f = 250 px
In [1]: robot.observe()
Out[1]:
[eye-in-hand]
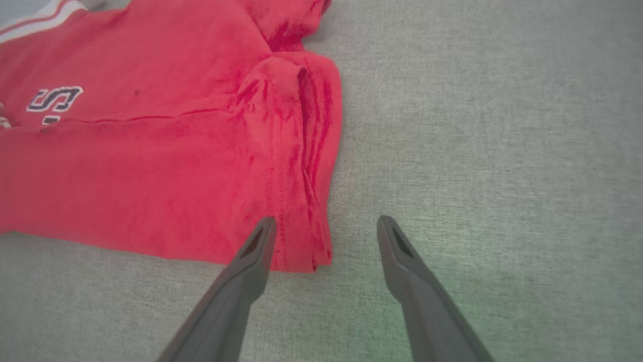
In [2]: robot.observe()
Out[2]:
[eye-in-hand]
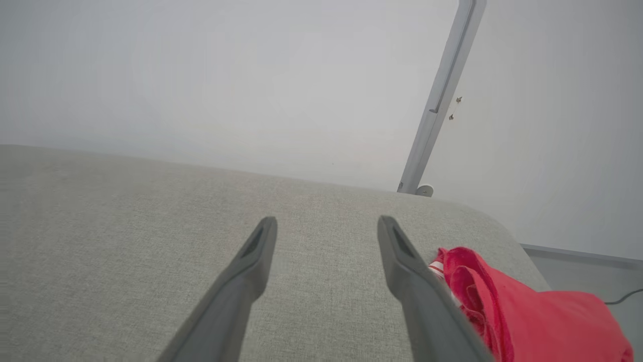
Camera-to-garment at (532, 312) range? It's 206 millimeters away.
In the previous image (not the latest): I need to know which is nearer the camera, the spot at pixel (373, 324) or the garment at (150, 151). Looks like the spot at pixel (373, 324).
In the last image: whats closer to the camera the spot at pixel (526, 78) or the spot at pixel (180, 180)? The spot at pixel (180, 180), by the look of it.
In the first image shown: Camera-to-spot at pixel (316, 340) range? It's about 122 millimeters away.
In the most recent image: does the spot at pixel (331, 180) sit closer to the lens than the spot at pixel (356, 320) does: no
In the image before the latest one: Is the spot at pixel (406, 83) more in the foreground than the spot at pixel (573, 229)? no
